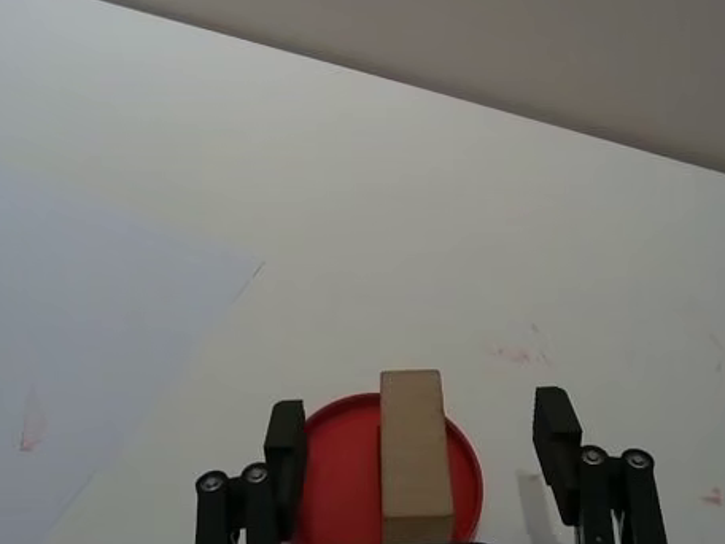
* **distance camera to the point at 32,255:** 0.29 metres
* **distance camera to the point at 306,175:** 0.33 metres
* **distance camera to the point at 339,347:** 0.26 metres
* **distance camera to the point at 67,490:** 0.23 metres
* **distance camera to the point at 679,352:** 0.27 metres
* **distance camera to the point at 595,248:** 0.31 metres
